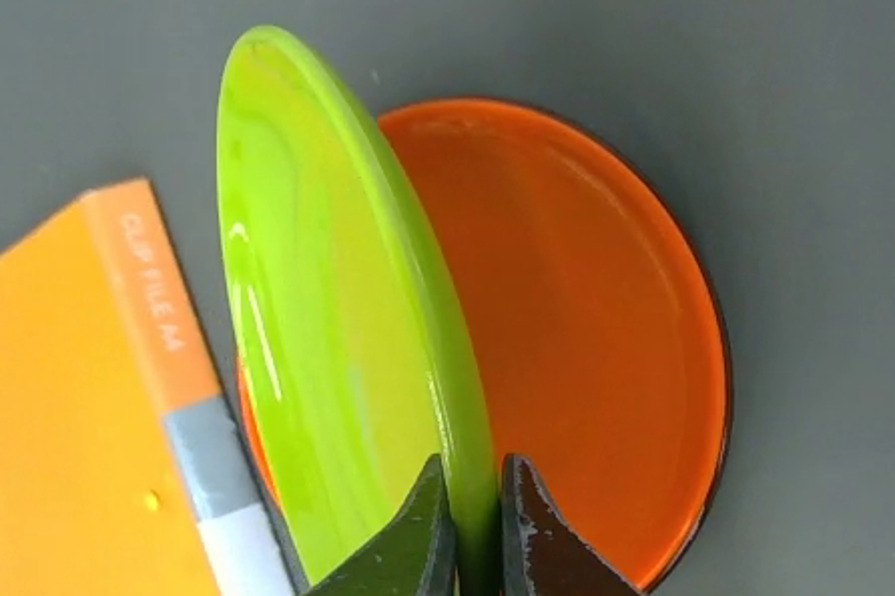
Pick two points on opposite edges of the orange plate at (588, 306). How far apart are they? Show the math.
Real size ≈ 12.2 cm
Edges: (508, 105), (673, 562)
Size in the image = √((673 − 508)² + (562 − 105)²) = 486 px
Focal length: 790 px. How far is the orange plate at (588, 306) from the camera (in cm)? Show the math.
Depth = focal length × real size ÷ size in the image = 790 × 12.2 ÷ 486 = 19.8 cm
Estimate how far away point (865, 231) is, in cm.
19.1
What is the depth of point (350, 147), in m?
0.129
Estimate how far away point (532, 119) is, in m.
0.195
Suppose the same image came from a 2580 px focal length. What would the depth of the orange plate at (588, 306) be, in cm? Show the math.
Depth = focal length × real size ÷ size in the image = 2580 × 12.2 ÷ 486 = 64.8 cm
